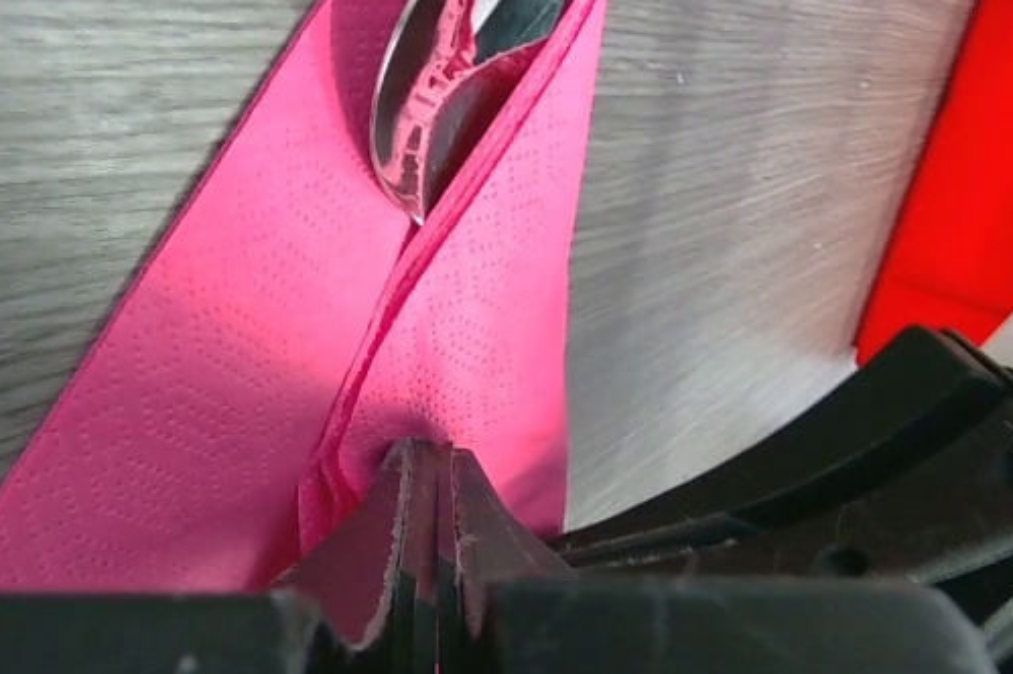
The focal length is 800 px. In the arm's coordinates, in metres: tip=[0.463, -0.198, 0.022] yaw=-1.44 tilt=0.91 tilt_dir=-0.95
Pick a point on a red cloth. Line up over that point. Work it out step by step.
Red cloth: pixel (965, 262)
Where the gripper would land: (401, 440)
Offset right in the image ≈ 0.374 m
Offset up in the image ≈ -0.062 m, ignoring height (the point only appears above the landing spot because of the viewpoint)
Image right, in the arm's axes = (cos(yaw), sin(yaw)) = (cos(-1.44), sin(-1.44)) = (0.130, -0.991)
Image up, in the arm's axes = (-sin(yaw), cos(yaw)) = (0.991, 0.130)
Move = offset right · image right + offset up · image up = 0.374 · (0.130, -0.991) + (-0.062) · (0.991, 0.130) = (-0.013, -0.379) m
Goal = tip + move = (0.463, -0.198) + (-0.013, -0.379) = (0.450, -0.577) m
Distance to move = √((-0.013)² + (-0.379)²) = 0.379 m
Already lined up (within 0.02 m)? 0.379 ≥ 0.02, so no
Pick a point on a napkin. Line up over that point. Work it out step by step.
Napkin: pixel (293, 333)
Where the gripper would land: (401, 440)
Offset right in the image ≈ -0.024 m
Offset up in the image ≈ 0.031 m
Image right, in the arm's axes = (cos(yaw), sin(yaw)) = (cos(-1.44), sin(-1.44)) = (0.130, -0.991)
Image up, in the arm's axes = (-sin(yaw), cos(yaw)) = (0.991, 0.130)
Move = offset right · image right + offset up · image up = -0.024 · (0.130, -0.991) + 0.031 · (0.991, 0.130) = (0.028, 0.028) m
Goal = tip + move = (0.463, -0.198) + (0.028, 0.028) = (0.491, -0.170) m
Distance to move = √(0.028² + 0.028²) = 0.040 m
Already lined up (within 0.02 m)? 0.040 ≥ 0.02, so no
